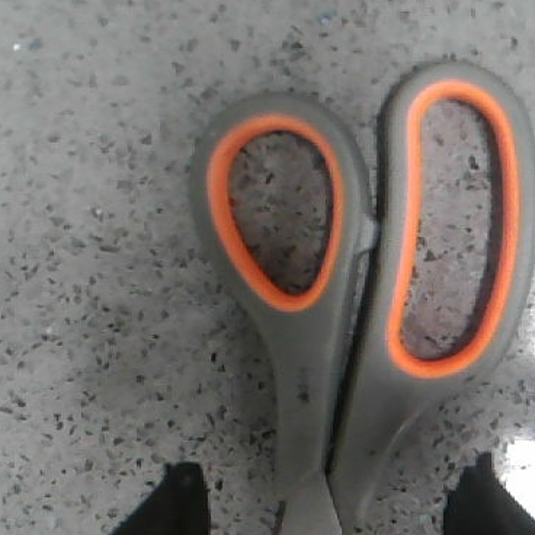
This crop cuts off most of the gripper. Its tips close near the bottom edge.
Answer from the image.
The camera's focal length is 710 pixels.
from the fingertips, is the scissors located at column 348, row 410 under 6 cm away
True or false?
True.
